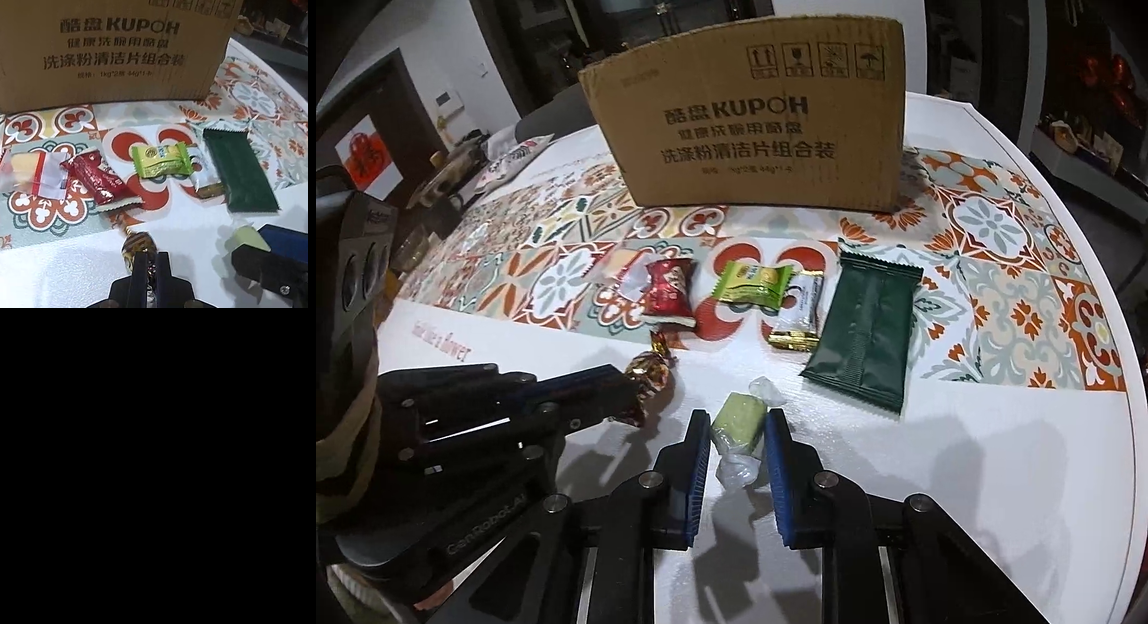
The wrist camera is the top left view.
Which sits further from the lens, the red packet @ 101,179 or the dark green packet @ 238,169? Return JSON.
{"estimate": "dark green packet"}
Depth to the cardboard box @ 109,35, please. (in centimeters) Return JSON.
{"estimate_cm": 19.1}
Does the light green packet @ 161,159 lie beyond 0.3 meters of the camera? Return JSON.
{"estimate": false}
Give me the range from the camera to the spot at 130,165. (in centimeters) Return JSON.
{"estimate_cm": 19.8}
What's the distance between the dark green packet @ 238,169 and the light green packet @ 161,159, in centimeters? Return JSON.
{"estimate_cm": 6.8}
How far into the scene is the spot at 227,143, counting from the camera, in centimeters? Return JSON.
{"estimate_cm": 22.5}
